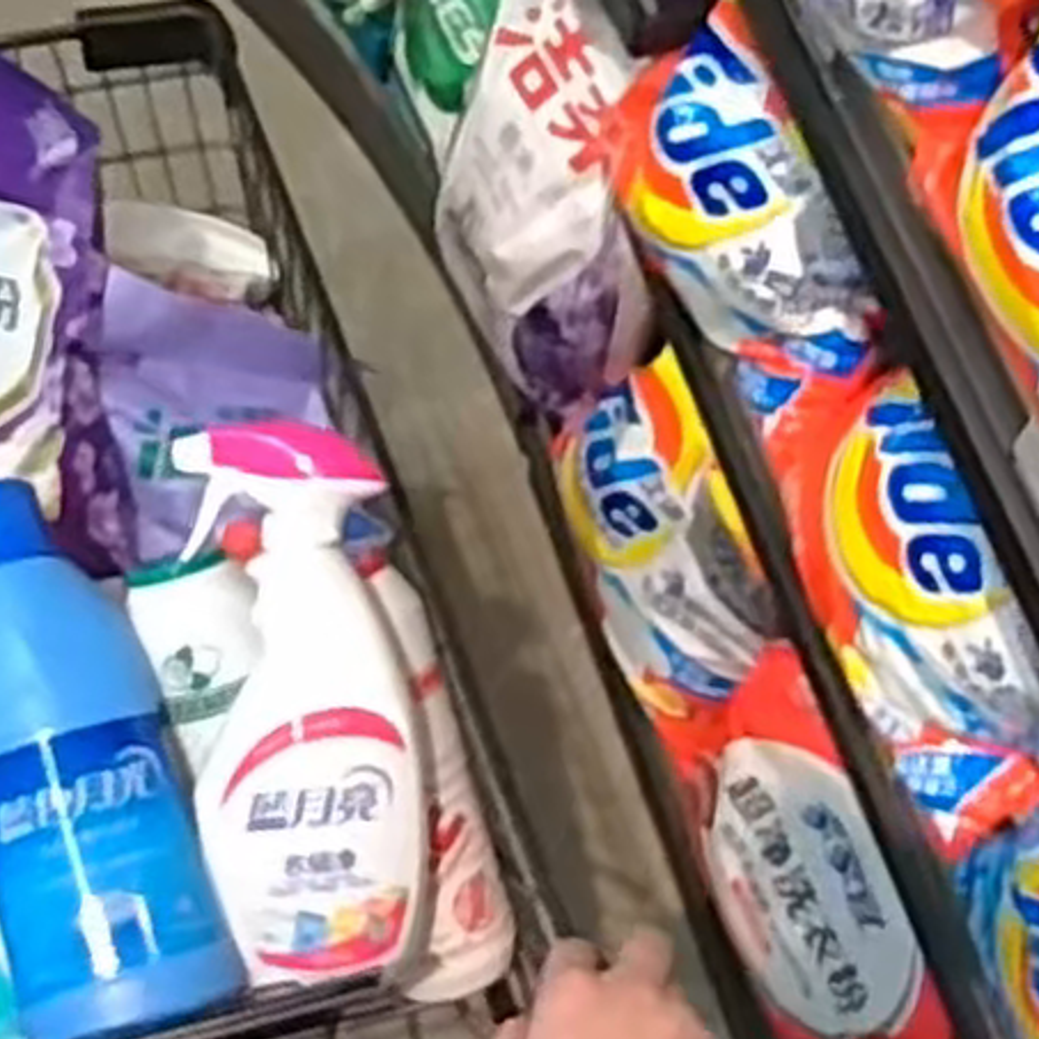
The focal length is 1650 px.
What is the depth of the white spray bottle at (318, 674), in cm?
73.9
